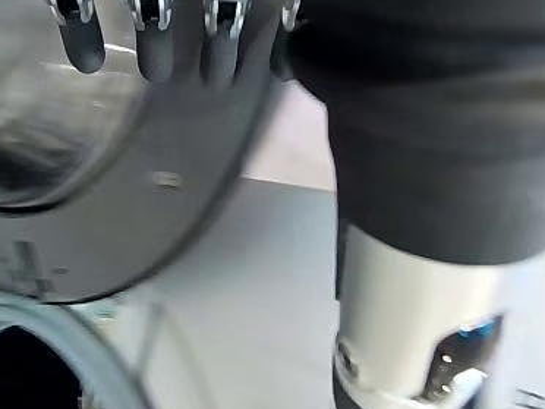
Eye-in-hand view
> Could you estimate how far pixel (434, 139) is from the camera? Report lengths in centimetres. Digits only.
6.3
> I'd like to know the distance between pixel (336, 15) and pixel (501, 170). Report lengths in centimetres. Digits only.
3.0
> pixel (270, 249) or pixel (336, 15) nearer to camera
pixel (336, 15)
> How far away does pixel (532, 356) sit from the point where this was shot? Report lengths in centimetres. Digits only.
23.7
